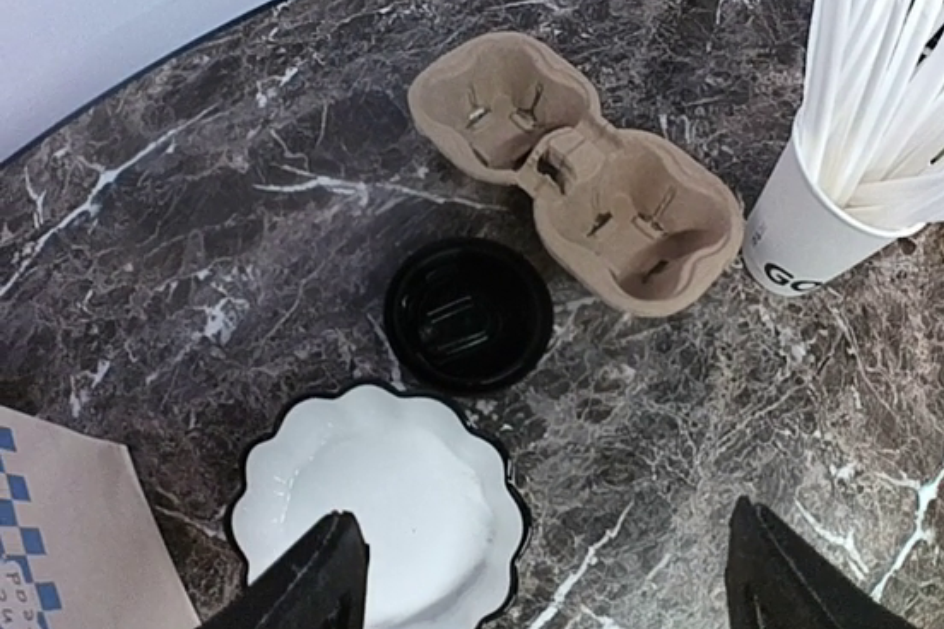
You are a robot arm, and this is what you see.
Q1. If the black lid is handed over to where the cup sits, which way does it travel in the image, left or right?
a) right b) left
A1. a

Q2. Which side of the frame, left or right, is free of the cup?
a) right b) left
A2. b

